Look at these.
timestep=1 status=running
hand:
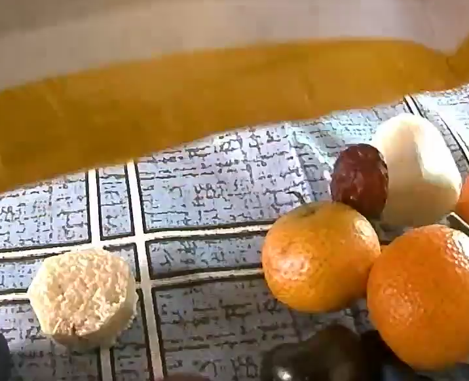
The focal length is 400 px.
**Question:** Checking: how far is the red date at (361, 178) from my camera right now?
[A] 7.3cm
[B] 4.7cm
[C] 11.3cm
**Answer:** C

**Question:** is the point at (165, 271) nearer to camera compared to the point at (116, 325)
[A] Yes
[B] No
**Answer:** B

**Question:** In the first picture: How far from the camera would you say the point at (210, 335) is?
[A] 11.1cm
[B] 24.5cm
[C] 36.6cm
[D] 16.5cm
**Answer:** A

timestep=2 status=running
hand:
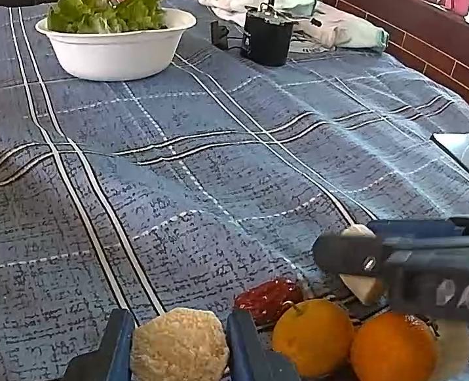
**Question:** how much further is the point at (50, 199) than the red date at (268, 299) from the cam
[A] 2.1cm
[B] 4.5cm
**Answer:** B

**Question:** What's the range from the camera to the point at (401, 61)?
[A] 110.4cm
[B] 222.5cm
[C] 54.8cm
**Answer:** A

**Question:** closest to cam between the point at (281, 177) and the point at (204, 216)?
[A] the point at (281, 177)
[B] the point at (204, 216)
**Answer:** B

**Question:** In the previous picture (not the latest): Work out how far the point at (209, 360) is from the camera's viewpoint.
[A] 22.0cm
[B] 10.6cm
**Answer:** B

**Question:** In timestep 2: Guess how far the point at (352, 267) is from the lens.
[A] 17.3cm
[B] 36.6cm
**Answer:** A

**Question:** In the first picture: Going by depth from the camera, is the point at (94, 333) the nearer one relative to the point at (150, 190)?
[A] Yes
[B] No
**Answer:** A

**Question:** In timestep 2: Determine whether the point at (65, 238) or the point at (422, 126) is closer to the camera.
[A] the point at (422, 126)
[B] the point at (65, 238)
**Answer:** B

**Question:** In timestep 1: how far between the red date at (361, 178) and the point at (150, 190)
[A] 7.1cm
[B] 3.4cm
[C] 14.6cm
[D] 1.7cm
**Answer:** A

